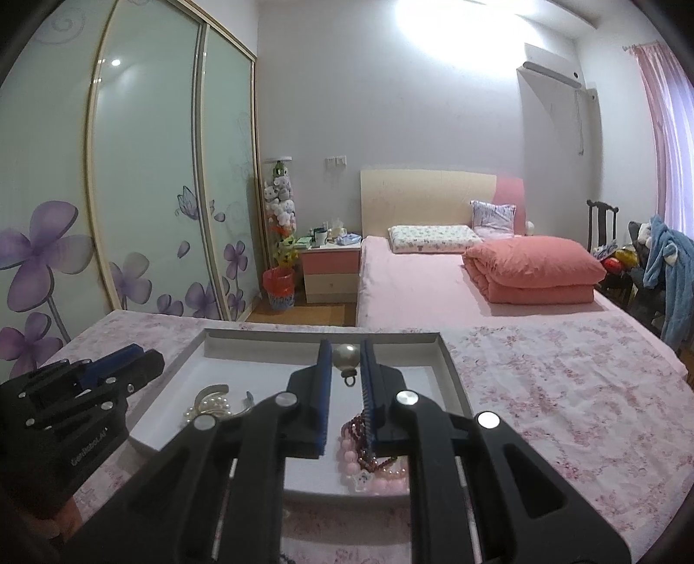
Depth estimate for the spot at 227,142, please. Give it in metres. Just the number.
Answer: 1.57
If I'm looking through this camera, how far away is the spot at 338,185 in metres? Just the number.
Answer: 2.12
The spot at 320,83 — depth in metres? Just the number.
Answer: 1.81
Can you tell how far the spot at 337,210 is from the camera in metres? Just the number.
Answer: 2.20
